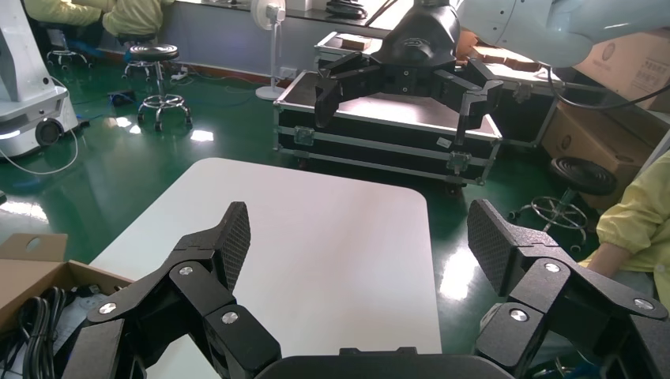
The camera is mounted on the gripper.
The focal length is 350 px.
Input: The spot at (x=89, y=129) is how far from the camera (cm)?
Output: 239.6
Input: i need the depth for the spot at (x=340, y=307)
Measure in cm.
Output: 55.5
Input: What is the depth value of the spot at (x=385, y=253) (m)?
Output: 0.665
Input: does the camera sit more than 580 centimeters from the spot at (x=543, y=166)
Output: Nope.
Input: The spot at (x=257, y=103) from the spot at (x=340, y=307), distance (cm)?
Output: 274.3
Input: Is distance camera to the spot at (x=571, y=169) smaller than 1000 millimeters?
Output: Nope.
